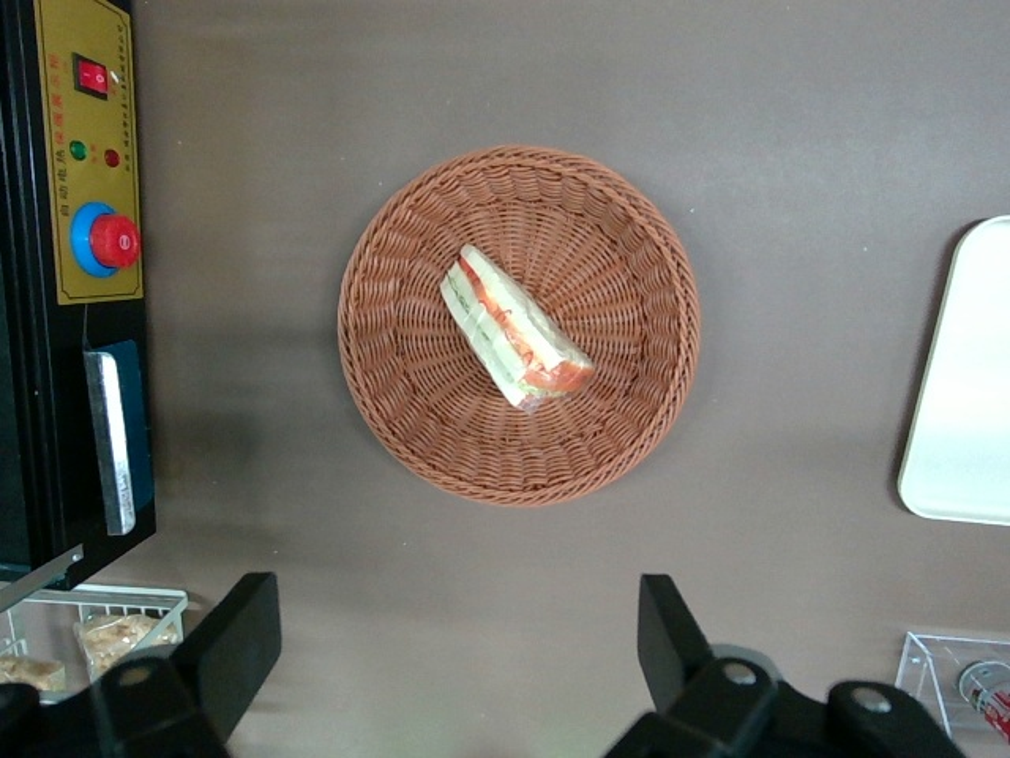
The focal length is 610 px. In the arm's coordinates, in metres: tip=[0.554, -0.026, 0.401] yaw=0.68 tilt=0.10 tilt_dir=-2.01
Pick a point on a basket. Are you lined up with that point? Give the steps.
Basket: at (521, 322)
Going straight down, the gripper lands at: (524, 381)
Gap right in the picture ≈ -0.003 m
Gap up in the picture ≈ 0.037 m
Picture right, in the arm's axes = (cos(yaw), sin(yaw)) = (cos(0.68), sin(0.68)) = (0.778, 0.629)
Picture up, in the arm's axes = (-sin(yaw), cos(yaw)) = (-0.629, 0.778)
Move = gap right * picture right + gap up * picture up = -0.003 * (0.778, 0.629) + 0.037 * (-0.629, 0.778) = (-0.026, 0.027) m
Target = tip + move = (0.554, -0.026) + (-0.026, 0.027) = (0.528, 0.001) m
Length of the move = sqrt((-0.026)^2 + 0.027^2) = 0.037 m
Lined up (within 0.02 m)? 0.037 >= 0.02, so no
